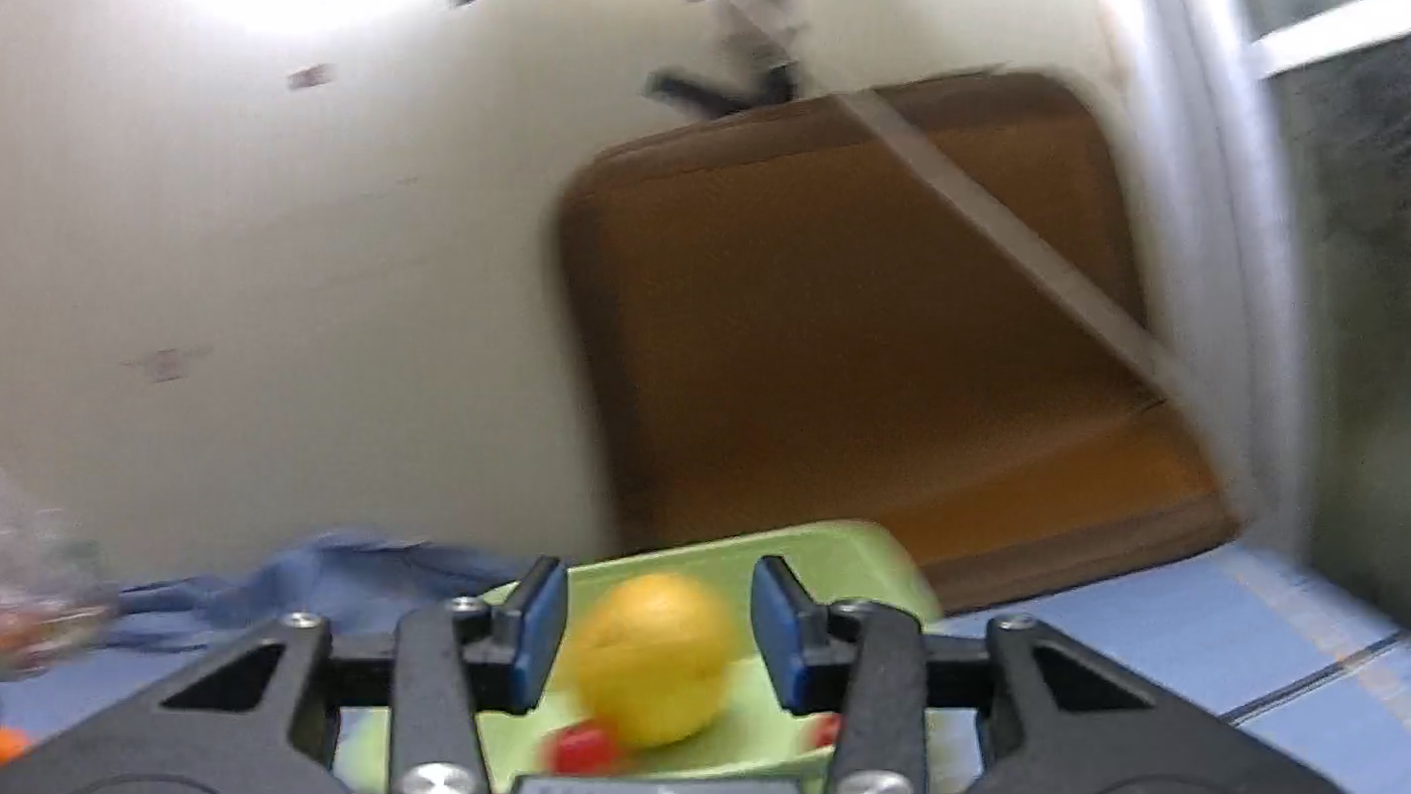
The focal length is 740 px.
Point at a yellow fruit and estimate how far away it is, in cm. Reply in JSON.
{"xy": [656, 660], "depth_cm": 23.7}
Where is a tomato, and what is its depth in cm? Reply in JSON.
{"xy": [584, 747], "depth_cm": 22.4}
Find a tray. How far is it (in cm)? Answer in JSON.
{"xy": [831, 555], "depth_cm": 30.7}
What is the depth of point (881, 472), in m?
0.438
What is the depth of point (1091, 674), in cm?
7.0
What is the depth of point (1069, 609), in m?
0.274
